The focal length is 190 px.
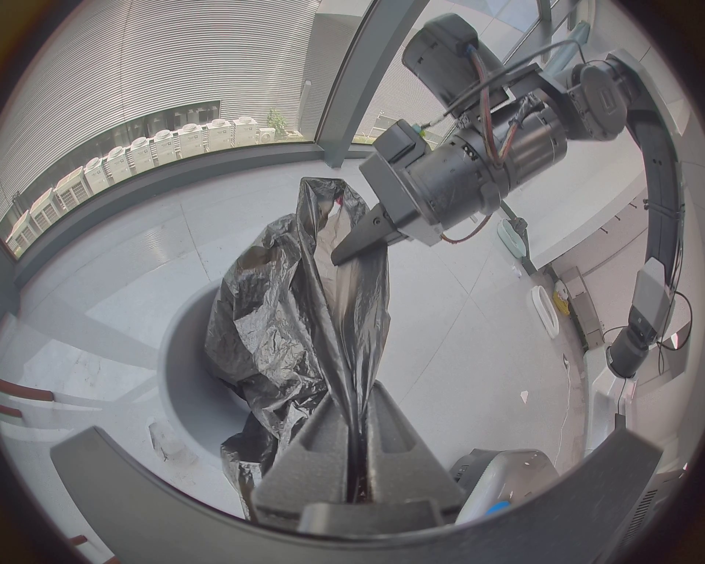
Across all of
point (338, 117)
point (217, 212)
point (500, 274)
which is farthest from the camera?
point (500, 274)

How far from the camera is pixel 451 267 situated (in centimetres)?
81.9

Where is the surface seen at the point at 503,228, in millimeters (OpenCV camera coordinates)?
(1292, -466, 1329)

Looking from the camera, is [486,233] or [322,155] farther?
[486,233]

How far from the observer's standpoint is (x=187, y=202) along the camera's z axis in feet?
1.486

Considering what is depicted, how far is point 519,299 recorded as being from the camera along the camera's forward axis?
3.411 ft

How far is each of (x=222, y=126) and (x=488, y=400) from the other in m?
1.389

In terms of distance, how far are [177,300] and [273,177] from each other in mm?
541

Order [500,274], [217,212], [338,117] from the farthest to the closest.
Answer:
[500,274] → [338,117] → [217,212]

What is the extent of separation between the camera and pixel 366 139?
38.40 inches

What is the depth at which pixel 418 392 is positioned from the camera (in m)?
0.488

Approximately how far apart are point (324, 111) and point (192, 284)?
2.777ft

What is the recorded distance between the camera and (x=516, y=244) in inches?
58.17

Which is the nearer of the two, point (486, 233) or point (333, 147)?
point (333, 147)

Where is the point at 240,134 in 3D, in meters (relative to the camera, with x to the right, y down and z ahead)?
(-0.405, -0.540, 0.526)

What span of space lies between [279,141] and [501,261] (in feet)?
4.966

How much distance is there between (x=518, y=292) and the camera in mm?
1073

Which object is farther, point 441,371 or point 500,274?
point 500,274

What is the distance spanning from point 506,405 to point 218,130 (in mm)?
1548

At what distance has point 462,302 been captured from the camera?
2.445ft

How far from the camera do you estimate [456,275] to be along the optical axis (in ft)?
2.652

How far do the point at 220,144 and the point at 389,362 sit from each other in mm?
915

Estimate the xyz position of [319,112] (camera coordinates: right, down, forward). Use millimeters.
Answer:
(-140, -741, 653)
